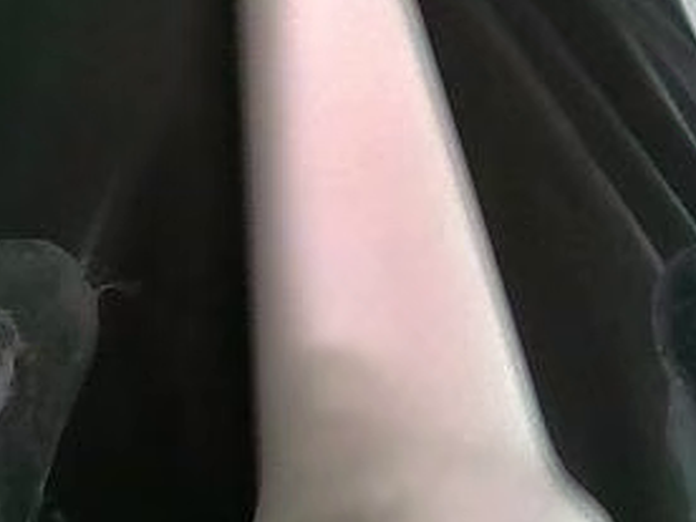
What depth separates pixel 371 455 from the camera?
115 mm

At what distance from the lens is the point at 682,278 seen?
0.10 metres

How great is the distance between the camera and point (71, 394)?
0.09m

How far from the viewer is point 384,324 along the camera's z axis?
128 millimetres

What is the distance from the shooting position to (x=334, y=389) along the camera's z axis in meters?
0.12

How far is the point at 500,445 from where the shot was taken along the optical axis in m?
0.12

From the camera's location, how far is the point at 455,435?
11.6 cm

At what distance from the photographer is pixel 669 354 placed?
0.10 meters

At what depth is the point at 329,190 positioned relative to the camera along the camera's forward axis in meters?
0.14
